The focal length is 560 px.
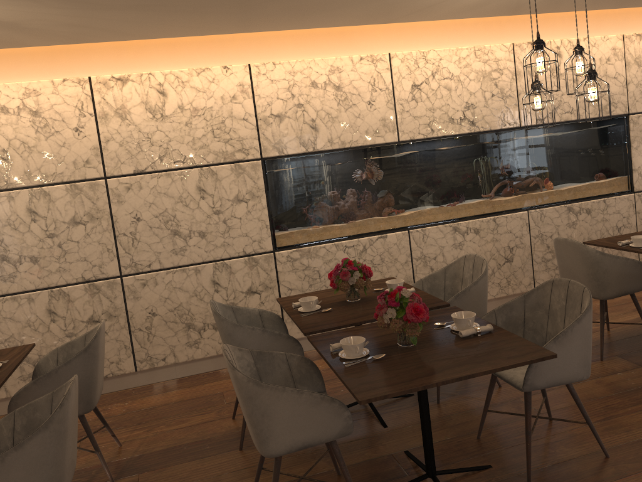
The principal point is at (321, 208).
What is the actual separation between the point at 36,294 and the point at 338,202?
253 cm

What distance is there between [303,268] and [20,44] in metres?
2.69

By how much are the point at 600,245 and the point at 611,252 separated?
56.6 inches

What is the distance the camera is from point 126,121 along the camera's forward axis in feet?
14.3

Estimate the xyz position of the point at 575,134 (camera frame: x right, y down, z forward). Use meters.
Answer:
(2.49, -0.72, 5.44)

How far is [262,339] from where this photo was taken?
3271mm

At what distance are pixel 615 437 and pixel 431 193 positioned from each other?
8.48ft

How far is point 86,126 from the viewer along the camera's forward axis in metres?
4.30

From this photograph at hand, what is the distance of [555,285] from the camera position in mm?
3040

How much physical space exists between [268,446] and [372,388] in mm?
521

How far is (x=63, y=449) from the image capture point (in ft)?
7.22

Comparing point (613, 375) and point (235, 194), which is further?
point (235, 194)

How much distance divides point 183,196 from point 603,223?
4.09m

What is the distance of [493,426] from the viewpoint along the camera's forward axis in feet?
10.6

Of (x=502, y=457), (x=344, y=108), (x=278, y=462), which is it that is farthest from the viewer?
(x=344, y=108)

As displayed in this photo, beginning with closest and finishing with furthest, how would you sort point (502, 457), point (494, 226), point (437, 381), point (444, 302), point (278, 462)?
point (437, 381)
point (278, 462)
point (502, 457)
point (444, 302)
point (494, 226)

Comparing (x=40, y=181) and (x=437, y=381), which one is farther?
(x=40, y=181)

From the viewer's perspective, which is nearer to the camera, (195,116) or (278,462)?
(278,462)

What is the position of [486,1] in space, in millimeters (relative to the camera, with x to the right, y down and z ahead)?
(1223, -1525, 4092)

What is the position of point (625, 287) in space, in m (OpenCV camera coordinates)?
(2.16, 0.56, 3.93)

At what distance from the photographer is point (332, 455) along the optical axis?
288 centimetres

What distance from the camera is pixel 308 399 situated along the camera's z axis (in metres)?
2.34

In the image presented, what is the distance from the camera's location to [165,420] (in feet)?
12.6
